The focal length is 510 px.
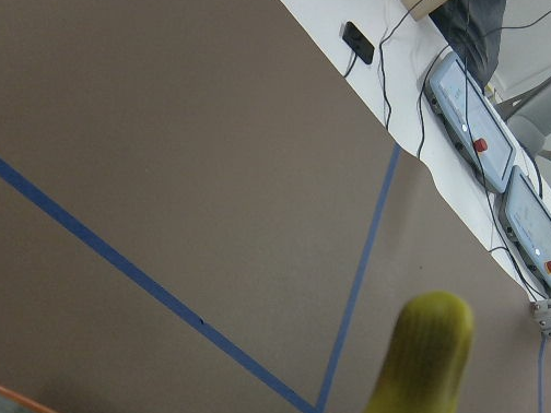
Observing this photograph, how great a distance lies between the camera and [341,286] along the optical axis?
1.661 ft

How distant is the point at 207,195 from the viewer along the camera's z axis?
435 mm

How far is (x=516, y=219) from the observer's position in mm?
1103

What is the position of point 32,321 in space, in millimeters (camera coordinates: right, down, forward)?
(-146, 69, 310)

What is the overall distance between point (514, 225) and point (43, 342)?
1.019 m

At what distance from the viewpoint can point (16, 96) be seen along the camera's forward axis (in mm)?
357

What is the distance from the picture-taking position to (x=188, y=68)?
47.4cm

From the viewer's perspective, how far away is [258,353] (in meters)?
0.410

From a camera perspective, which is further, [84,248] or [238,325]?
[238,325]

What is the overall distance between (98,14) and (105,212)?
0.566 ft

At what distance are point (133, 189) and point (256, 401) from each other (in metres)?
0.189

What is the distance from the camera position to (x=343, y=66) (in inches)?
34.85

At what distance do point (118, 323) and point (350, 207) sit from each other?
30.1cm

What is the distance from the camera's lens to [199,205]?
1.395ft

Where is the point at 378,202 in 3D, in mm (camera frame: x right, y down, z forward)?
(125, -5, 607)

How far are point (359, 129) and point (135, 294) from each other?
1.234ft

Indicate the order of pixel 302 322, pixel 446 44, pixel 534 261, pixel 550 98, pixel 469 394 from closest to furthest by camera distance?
pixel 302 322
pixel 469 394
pixel 534 261
pixel 446 44
pixel 550 98

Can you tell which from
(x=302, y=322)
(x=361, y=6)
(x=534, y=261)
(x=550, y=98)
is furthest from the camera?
(x=550, y=98)

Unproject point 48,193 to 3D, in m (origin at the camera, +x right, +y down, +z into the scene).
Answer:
(-0.150, -0.008, 0.346)

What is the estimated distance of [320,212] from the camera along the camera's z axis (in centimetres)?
52.7

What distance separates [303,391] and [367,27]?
2.551 feet

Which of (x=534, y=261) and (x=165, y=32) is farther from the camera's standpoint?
(x=534, y=261)

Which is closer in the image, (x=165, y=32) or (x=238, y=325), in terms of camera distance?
(x=238, y=325)
